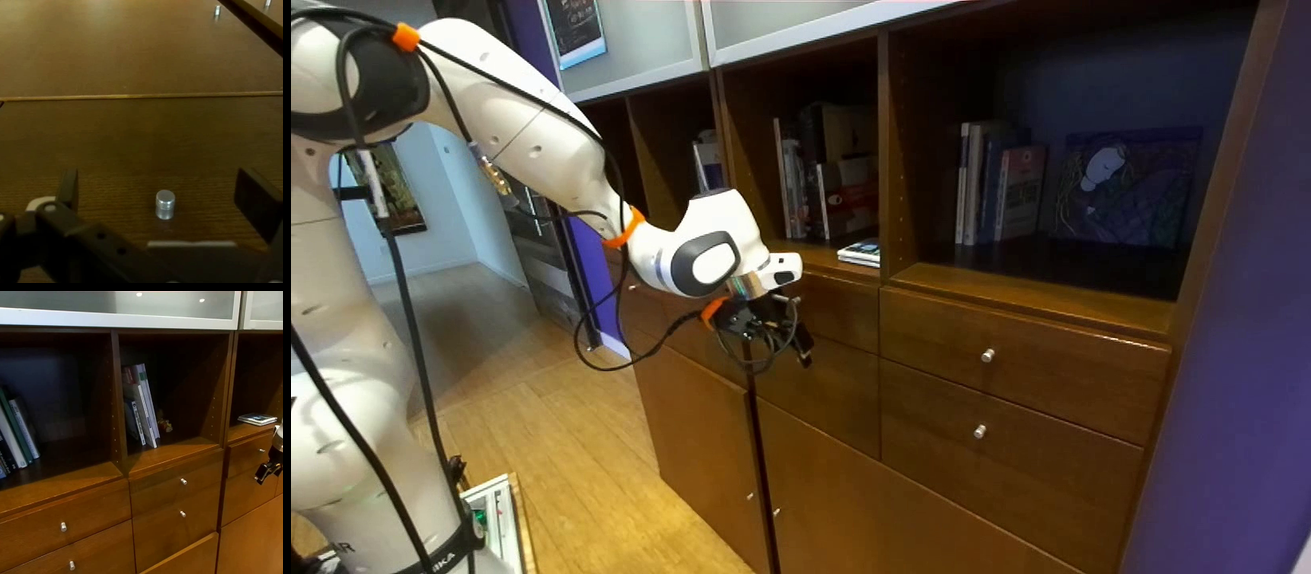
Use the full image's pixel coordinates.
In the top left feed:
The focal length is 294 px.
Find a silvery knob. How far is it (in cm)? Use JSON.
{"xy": [166, 204], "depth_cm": 18.4}
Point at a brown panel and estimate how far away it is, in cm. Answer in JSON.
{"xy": [85, 51], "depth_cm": 46.6}
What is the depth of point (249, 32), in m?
0.481
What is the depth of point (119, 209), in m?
0.201
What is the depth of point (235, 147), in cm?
24.6
